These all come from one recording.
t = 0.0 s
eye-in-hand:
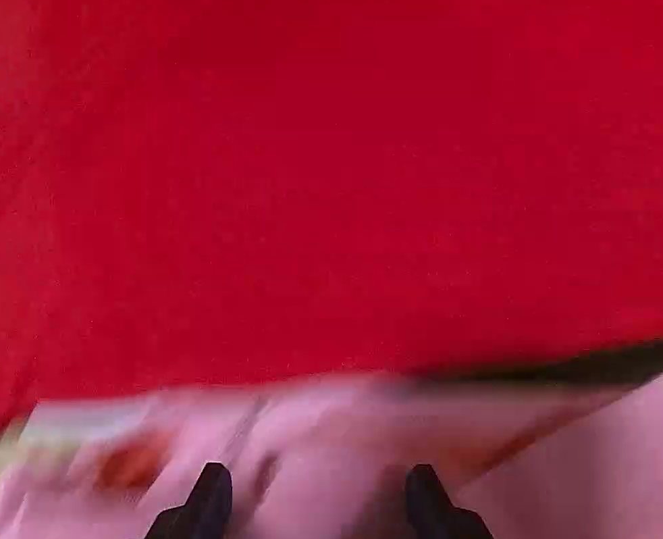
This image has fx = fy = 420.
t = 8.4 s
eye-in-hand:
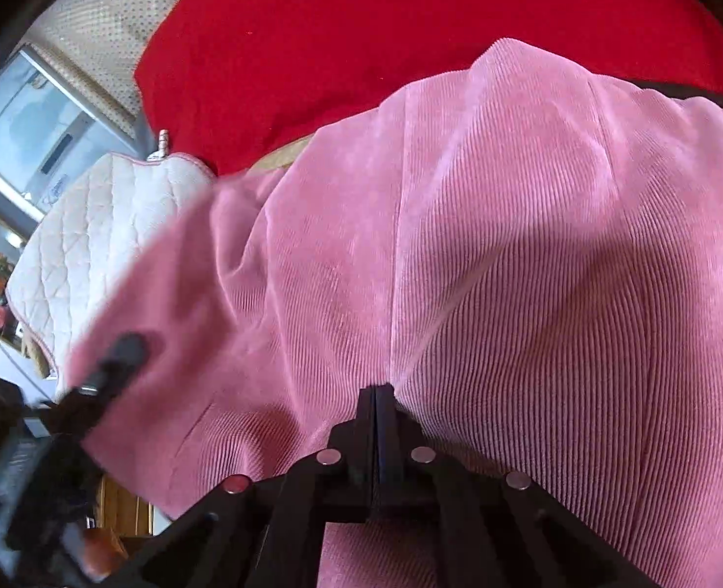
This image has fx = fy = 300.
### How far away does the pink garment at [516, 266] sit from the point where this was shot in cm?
9.0 centimeters

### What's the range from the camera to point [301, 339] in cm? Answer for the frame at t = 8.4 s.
15.1 centimeters

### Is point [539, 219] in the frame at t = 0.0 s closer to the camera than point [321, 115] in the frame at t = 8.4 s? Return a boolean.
true

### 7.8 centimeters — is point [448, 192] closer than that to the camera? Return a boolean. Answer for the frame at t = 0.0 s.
false

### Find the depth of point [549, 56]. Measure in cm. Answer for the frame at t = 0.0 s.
15.3 centimeters

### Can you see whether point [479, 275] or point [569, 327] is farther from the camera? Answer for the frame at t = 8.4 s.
point [479, 275]

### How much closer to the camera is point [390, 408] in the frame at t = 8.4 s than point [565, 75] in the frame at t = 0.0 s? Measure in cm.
5.6 centimeters

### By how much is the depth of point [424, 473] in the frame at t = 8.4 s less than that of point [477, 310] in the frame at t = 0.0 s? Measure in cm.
11.3 centimeters

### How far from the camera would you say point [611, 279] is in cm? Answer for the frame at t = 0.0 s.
15.7 centimeters

